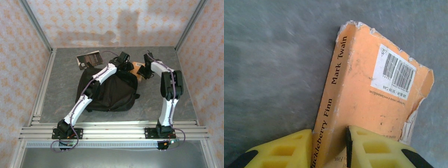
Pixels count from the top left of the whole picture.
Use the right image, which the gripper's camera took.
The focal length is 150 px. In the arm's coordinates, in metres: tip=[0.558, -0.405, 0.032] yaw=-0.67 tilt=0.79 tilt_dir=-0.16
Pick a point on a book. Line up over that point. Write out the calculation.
Book: at (370, 93)
Where the gripper would land: (329, 133)
Error right in the picture ~ 0.031 m
Error up in the picture ~ 0.022 m
Picture right, in the arm's axes = (cos(yaw), sin(yaw)) = (cos(-0.67), sin(-0.67)) = (0.784, -0.621)
Picture up, in the arm's axes = (-sin(yaw), cos(yaw)) = (0.621, 0.784)
Move = error right * picture right + error up * picture up = 0.031 * (0.784, -0.621) + 0.022 * (0.621, 0.784) = (0.038, -0.002) m
Goal = tip + move = (0.558, -0.405) + (0.038, -0.002) = (0.596, -0.407) m
Distance to move = sqrt(0.038**2 + (-0.002)**2) = 0.038 m
Lined up to begin with (within 0.02 m)? 0.038 >= 0.02, so no
